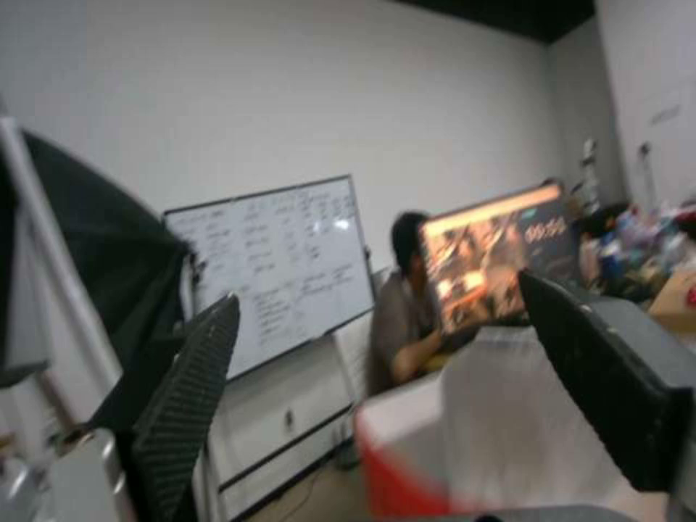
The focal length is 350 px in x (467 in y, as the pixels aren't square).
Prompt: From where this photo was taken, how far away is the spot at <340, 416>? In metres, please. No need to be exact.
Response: The spot at <340, 416> sits about 2.84 m away.

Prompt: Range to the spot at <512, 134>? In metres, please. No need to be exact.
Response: Its depth is about 4.35 m.

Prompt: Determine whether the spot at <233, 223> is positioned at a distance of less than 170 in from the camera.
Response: Yes

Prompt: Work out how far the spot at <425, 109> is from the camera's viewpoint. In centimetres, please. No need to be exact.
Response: Estimated at 355 cm.

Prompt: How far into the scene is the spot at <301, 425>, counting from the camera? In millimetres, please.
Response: It's roughly 2670 mm from the lens.

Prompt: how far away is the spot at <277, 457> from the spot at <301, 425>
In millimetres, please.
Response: approx 246 mm

